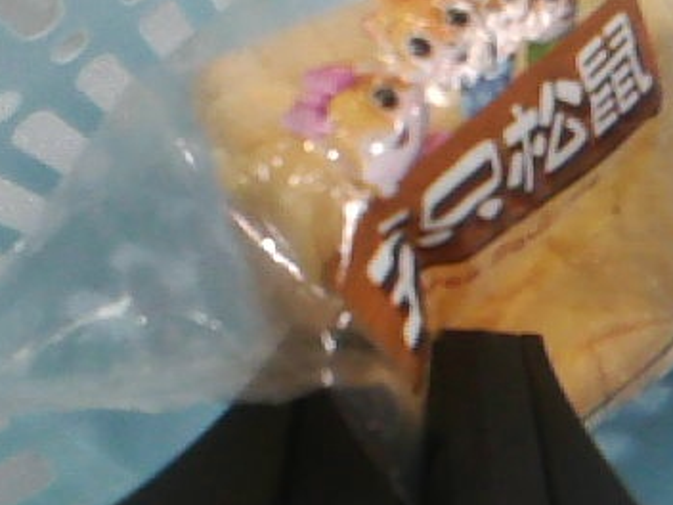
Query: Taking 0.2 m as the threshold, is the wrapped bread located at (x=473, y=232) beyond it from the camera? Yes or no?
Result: no
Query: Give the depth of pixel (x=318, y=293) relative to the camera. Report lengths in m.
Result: 0.102 m
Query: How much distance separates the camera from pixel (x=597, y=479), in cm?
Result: 8.5 cm
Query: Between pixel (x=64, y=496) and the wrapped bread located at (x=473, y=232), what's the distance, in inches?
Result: 7.0 in
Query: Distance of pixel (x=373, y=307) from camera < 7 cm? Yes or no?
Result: no
